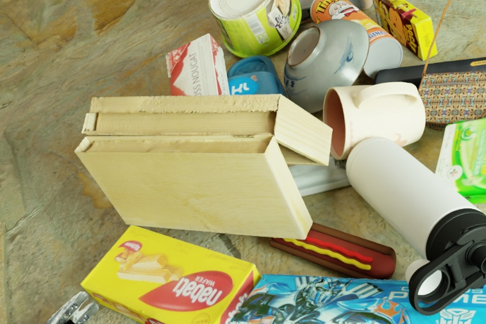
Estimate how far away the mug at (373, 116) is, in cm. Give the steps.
Edges: (323, 120), (425, 120)
Actual size ~ 11.9 cm
Size in pixels = 425 - 323 = 102 px
Focal length ~ 590 px
Distance = focal length * actual size / size in pixels = 590 * 11.9 / 102 = 68.8 cm
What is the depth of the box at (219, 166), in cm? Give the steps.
Edges: (79, 142), (326, 165)
Actual size ~ 27.0 cm
Size in pixels = sqrt((326 - 79)**2 + (165 - 142)**2) = 248 px
Distance = focal length * actual size / size in pixels = 590 * 27.0 / 248 = 64.2 cm
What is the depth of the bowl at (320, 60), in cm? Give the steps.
Edges: (321, 22), (321, 110)
Actual size ~ 12.3 cm
Size in pixels = 110 - 22 = 88 px
Distance = focal length * actual size / size in pixels = 590 * 12.3 / 88 = 82.5 cm
